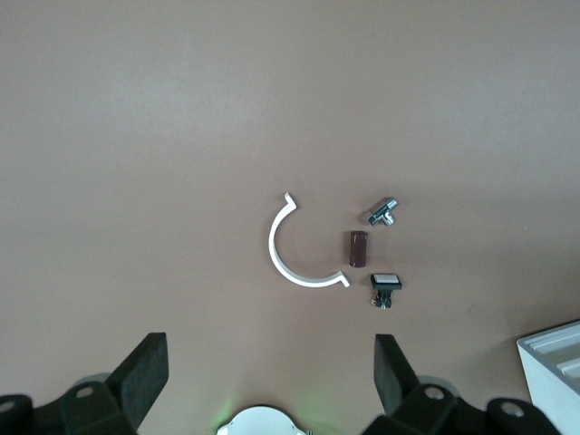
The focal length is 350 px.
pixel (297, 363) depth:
69.6 cm
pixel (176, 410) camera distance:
72.4 cm
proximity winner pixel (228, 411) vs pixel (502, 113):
Pixel (502, 113)
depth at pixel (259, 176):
61.5 cm
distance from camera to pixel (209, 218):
63.3 cm
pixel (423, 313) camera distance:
66.8 cm
